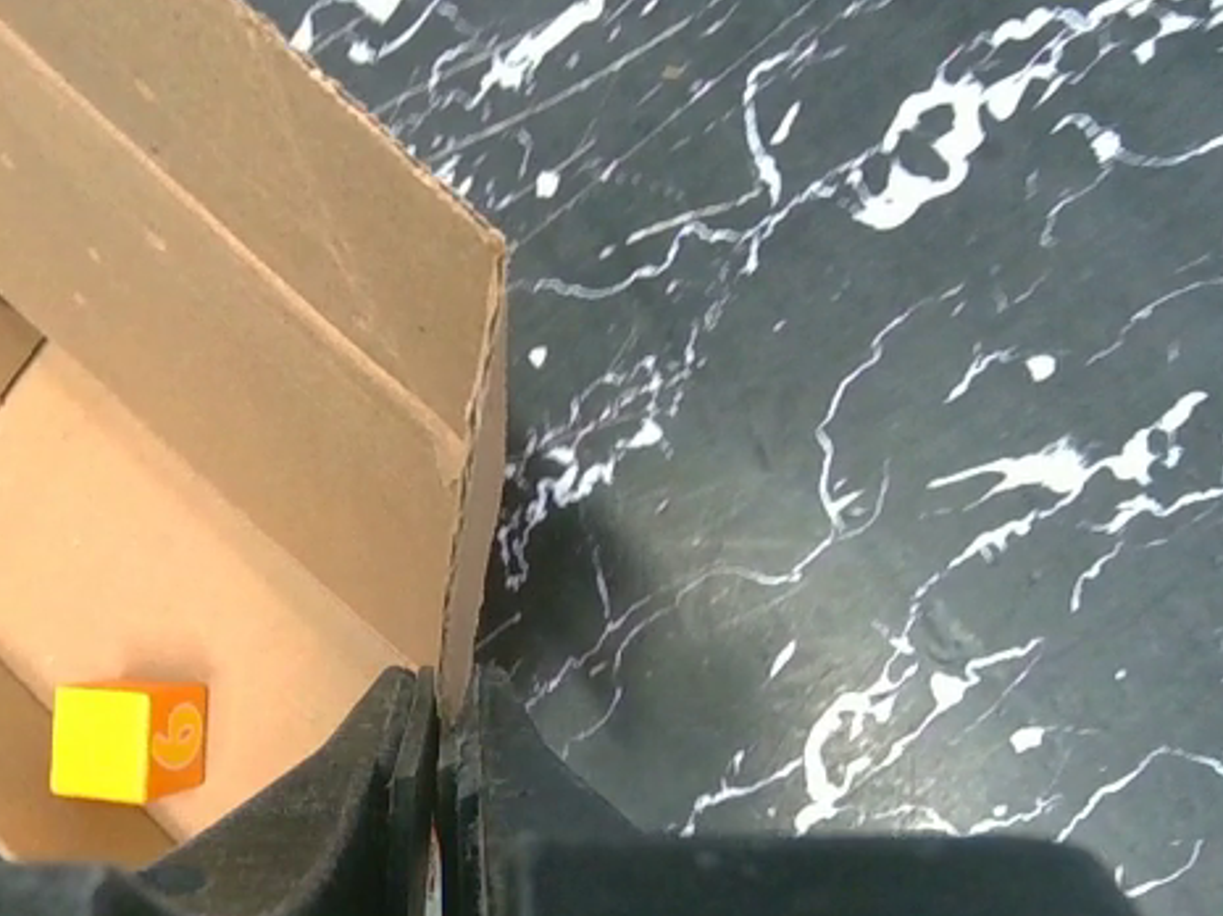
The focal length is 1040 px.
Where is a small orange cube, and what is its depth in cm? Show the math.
Location: (130, 740)
Edge pixels: (53, 743), (203, 743)
Span in the image = 203 - 53 = 150 px
Actual span ≈ 3.7 cm
Depth = focal length × actual span / span in the image = 1040 × 3.7 / 150 = 25.7 cm
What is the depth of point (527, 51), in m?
0.290
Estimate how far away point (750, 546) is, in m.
0.265
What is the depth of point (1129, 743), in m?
0.241
